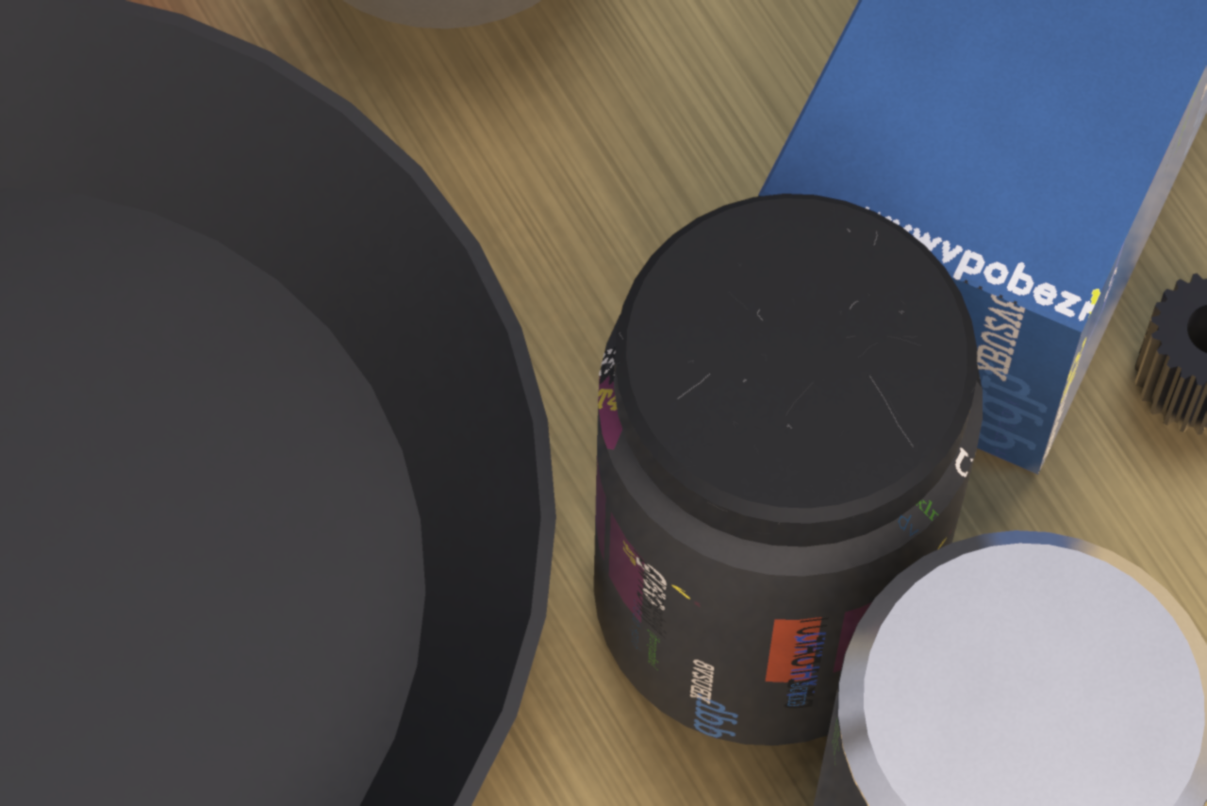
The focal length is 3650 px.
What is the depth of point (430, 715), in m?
0.728
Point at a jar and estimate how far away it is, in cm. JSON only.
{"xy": [774, 455], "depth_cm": 63.9}
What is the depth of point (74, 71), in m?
0.771
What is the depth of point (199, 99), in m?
0.767
